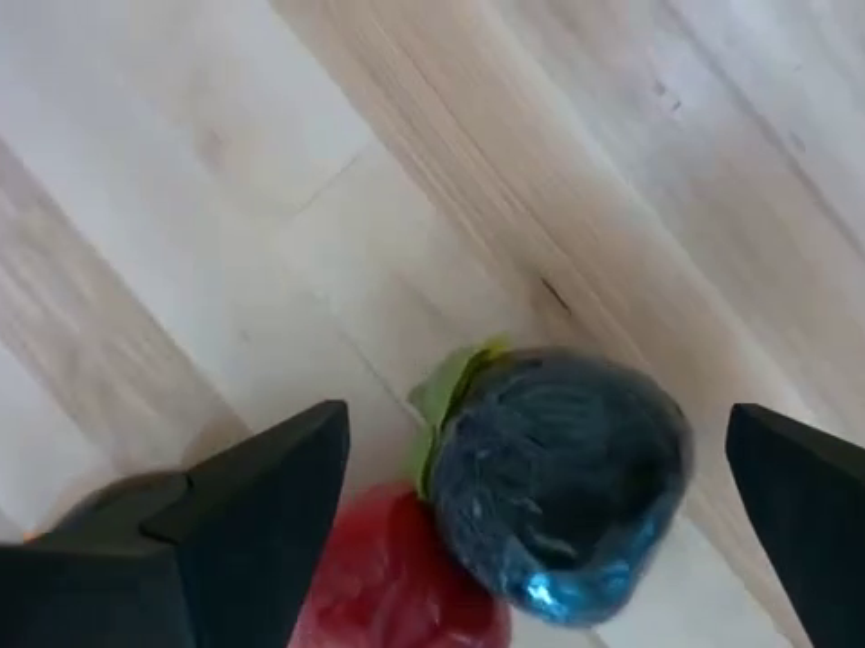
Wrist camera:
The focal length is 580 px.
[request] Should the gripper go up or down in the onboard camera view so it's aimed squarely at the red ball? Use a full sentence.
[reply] From the wrist cam's viewpoint, getting the tool on the red ball means going down.
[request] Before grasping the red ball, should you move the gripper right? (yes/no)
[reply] No.
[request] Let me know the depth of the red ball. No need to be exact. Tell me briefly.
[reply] The depth at the red ball is 126 millimeters.
